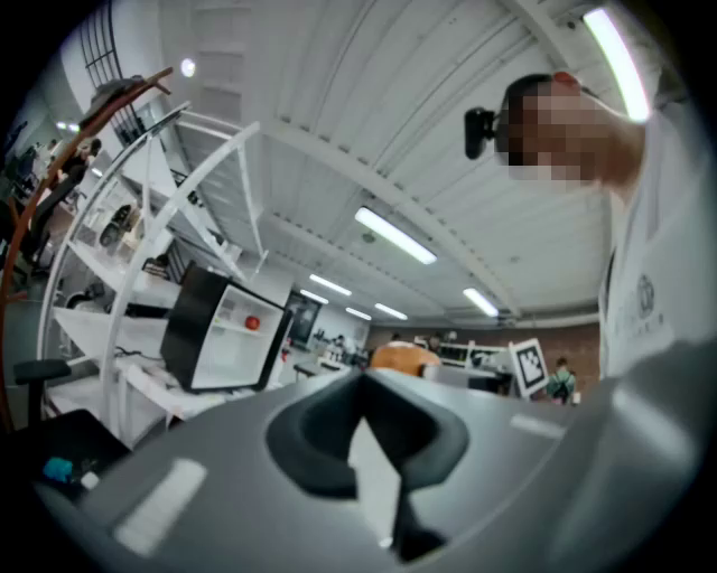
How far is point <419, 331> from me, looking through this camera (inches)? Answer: Approximately 215.8 inches
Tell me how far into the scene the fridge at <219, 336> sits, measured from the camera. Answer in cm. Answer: Approximately 69.9 centimetres
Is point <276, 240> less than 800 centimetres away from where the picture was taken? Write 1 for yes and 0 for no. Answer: 1
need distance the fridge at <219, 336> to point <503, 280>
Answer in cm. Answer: Approximately 377.0 centimetres
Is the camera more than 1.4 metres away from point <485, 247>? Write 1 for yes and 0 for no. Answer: 1
